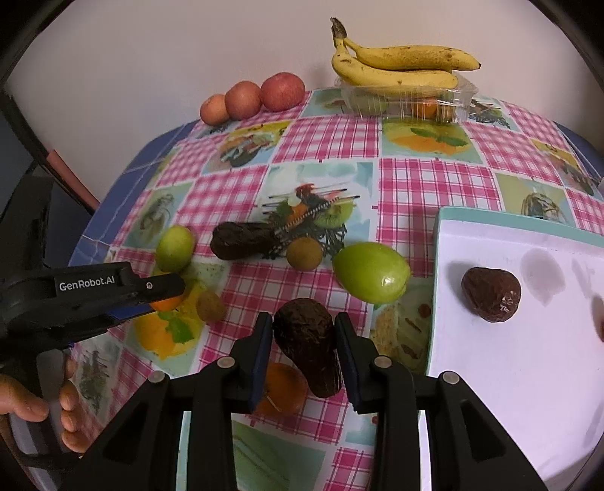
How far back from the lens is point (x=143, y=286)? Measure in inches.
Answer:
5.5 inches
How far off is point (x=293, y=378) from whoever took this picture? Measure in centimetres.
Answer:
12.5 centimetres
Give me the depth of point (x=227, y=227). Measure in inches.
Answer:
7.5 inches
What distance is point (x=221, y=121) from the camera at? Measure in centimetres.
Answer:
39.6 centimetres
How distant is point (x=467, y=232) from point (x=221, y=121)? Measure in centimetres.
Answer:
46.6 centimetres
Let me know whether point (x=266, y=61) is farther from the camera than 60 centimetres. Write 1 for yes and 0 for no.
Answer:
0
